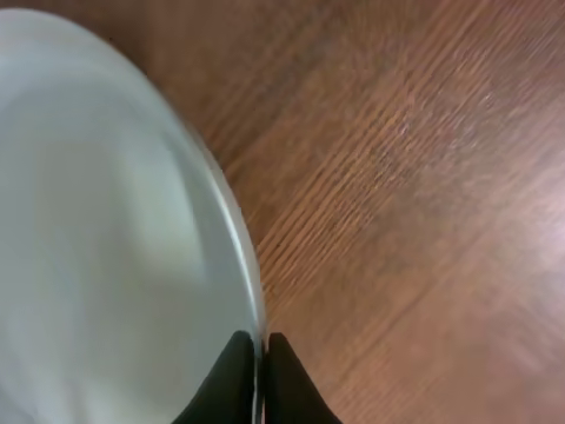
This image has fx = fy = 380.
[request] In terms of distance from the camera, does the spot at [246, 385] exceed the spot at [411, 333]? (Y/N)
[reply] N.
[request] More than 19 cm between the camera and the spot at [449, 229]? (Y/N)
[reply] N.
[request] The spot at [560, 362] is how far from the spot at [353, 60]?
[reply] 12.2 cm.
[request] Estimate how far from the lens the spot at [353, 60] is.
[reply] 13.2 cm.
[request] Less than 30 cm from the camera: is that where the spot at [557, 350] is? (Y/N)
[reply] Y.
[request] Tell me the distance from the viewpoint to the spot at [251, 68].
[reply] 13.8 cm.
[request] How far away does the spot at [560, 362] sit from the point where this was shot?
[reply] 13.2 cm.
